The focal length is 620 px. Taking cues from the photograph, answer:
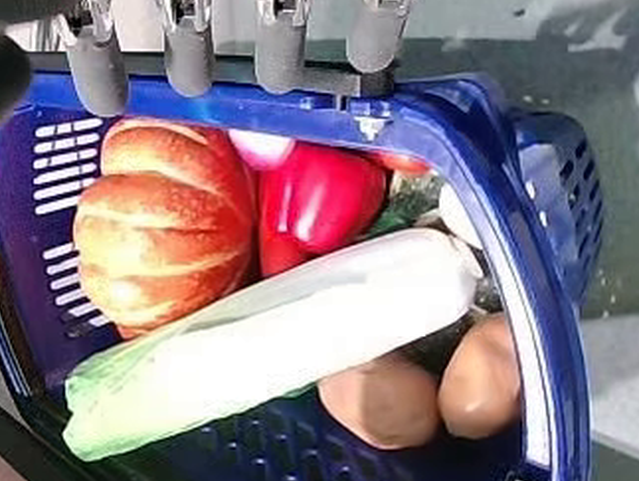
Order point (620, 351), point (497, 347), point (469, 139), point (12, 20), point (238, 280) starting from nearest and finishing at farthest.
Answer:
1. point (12, 20)
2. point (469, 139)
3. point (497, 347)
4. point (238, 280)
5. point (620, 351)

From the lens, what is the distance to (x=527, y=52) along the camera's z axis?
625 millimetres

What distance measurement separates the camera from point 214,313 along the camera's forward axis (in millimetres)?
457

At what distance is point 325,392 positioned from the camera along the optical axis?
19.90 inches

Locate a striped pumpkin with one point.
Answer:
[159, 220]

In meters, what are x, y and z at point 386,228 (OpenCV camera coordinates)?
(0.048, -0.008, 0.487)

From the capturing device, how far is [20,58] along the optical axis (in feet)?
0.208

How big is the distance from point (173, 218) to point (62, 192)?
0.141 meters

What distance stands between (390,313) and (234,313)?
0.362ft

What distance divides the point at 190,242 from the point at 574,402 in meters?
0.302

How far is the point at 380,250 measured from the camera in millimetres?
460

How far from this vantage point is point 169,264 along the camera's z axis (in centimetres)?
49.0

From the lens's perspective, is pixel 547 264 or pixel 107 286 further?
pixel 107 286

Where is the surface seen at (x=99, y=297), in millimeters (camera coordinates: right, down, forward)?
(-184, 49, 503)

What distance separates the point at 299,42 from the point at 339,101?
11.2 centimetres

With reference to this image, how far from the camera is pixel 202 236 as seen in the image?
49.7cm

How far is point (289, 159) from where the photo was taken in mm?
485

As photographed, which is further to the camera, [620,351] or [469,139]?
[620,351]
